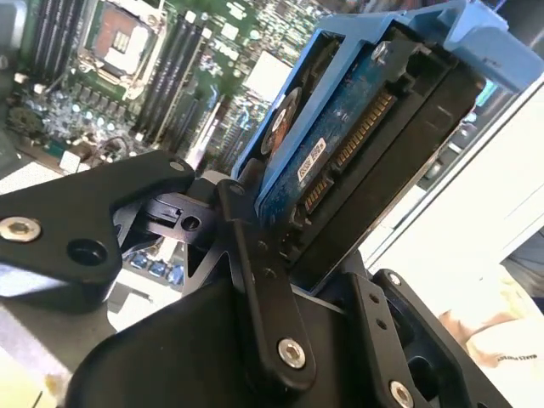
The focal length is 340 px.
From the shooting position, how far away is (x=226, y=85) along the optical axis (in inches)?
14.67

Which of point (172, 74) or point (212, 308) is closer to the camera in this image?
point (212, 308)

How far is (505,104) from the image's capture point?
0.24m

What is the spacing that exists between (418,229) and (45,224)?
499 mm

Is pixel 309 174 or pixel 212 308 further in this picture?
pixel 309 174

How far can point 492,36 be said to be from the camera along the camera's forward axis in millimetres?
74

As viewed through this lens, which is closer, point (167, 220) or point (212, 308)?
point (212, 308)

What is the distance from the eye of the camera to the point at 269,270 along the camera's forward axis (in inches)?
3.23

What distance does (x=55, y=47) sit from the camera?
35.4 centimetres

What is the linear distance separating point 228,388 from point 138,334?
19 mm

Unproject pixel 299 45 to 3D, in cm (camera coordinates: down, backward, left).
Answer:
(-16.7, -35.3, -3.0)

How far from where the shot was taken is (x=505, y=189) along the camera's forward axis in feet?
1.50

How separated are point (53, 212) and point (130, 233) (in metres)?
0.03

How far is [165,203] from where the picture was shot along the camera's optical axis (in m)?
0.10

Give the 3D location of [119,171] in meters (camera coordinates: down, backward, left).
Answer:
(-0.009, -0.091, 0.041)

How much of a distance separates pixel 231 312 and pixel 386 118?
0.06 meters

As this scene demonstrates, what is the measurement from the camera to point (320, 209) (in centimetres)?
10.1

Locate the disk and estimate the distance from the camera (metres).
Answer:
[340,161], 0.097 metres
